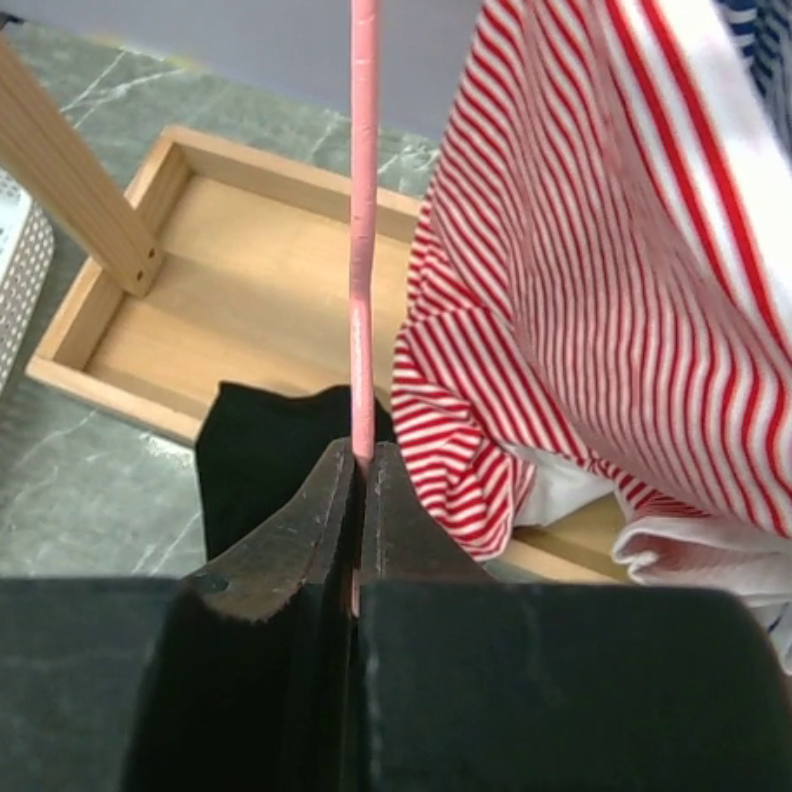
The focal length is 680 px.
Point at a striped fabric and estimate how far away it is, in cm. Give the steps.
Position in the image: (636, 310)
Opposite edges: (650, 563), (739, 44)
Apparent size = sqrt((739 - 650)**2 + (563 - 44)**2) = 527 px
True size ~ 18.5 cm
Distance from the camera = focal length * true size / apparent size = 680 * 18.5 / 527 = 23.9 cm
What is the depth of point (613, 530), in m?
0.497
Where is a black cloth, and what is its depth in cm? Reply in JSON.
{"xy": [261, 440], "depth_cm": 46.6}
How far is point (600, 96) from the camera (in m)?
0.249
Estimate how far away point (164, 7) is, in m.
0.603
